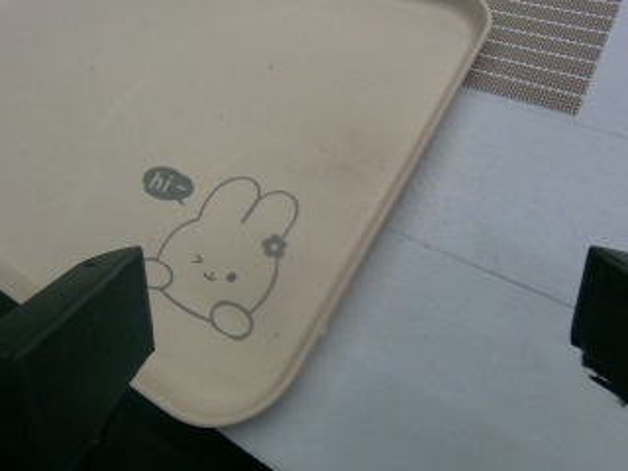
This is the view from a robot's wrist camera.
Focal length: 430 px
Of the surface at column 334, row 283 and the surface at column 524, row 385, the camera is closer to the surface at column 524, row 385.
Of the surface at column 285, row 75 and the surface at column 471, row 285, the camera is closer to the surface at column 471, row 285.
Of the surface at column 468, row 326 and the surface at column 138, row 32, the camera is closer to the surface at column 468, row 326.
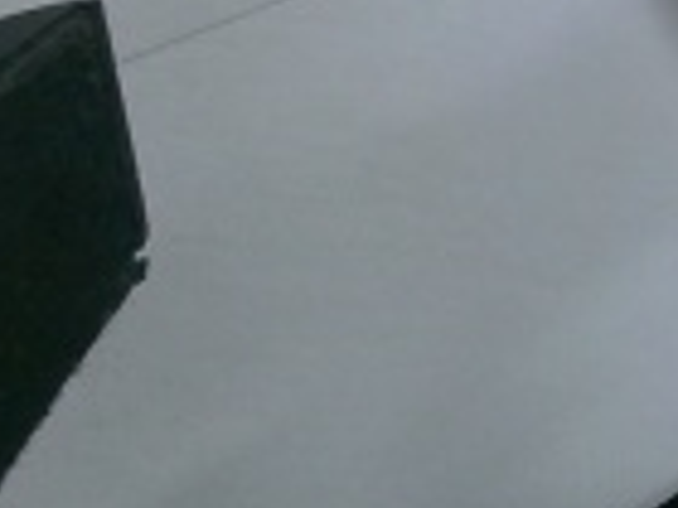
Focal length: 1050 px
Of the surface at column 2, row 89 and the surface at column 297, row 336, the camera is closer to the surface at column 2, row 89.
